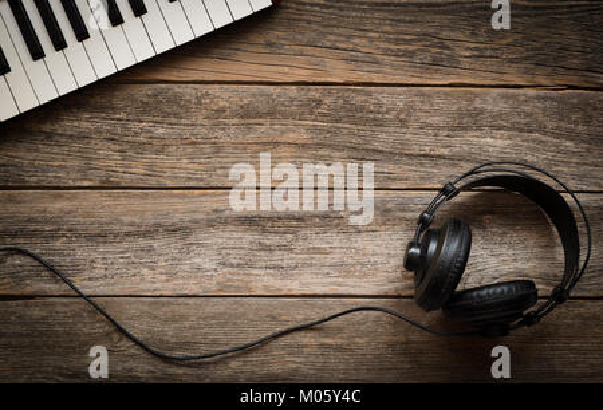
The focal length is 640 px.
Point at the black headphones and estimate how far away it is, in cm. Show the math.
Position in the image: (456, 247)
Endpoints: (420, 306), (572, 193)
Span in pixels = sqrt((572 - 420)**2 + (306 - 193)**2) = 189 px
True span ~ 19.3 cm
Depth = focal length * true span / span in pixels = 640 * 19.3 / 189 = 65.4 cm
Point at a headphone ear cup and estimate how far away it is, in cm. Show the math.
Position in the image: (492, 303)
Endpoints: (444, 312), (538, 294)
Span in pixels = sqrt((538 - 444)**2 + (312 - 294)**2) = 96 px
True span ~ 9.6 cm
Depth = focal length * true span / span in pixels = 640 * 9.6 / 96 = 64.0 cm
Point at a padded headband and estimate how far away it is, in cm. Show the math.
Position in the image: (544, 204)
Endpoints: (469, 170), (584, 269)
Span in pixels = sqrt((584 - 469)**2 + (269 - 170)**2) = 152 px
True span ~ 17.0 cm
Depth = focal length * true span / span in pixels = 640 * 17.0 / 152 = 71.6 cm
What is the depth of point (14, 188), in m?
0.745
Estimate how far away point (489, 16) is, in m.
0.752
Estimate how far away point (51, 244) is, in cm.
74.2
